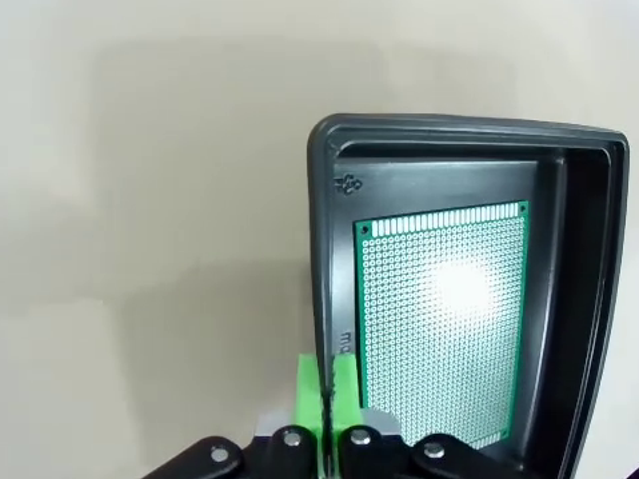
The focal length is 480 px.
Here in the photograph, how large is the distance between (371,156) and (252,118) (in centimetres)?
7.5

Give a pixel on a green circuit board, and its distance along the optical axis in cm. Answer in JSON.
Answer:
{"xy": [442, 318], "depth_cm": 17.0}

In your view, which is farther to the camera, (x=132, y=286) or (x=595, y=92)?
(x=595, y=92)

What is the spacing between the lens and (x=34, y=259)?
17.2 cm

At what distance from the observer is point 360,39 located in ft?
0.707

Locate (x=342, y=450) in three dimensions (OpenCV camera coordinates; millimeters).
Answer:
(5, 49, 105)

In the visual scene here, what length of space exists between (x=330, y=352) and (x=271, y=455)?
0.119 ft

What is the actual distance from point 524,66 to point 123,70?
0.225 meters

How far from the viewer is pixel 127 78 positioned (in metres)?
0.177

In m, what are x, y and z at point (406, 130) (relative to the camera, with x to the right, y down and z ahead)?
(0.023, -0.029, 0.124)

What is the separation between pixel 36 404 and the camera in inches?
7.06

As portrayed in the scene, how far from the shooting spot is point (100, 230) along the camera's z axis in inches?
7.19

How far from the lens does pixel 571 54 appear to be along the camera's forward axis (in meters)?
0.278

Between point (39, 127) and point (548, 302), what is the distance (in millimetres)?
221

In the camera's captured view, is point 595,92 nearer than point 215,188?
No

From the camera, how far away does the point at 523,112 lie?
0.265 metres

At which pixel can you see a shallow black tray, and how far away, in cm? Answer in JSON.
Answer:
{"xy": [595, 312], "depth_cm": 16.9}

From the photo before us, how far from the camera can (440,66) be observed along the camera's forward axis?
23.6 cm
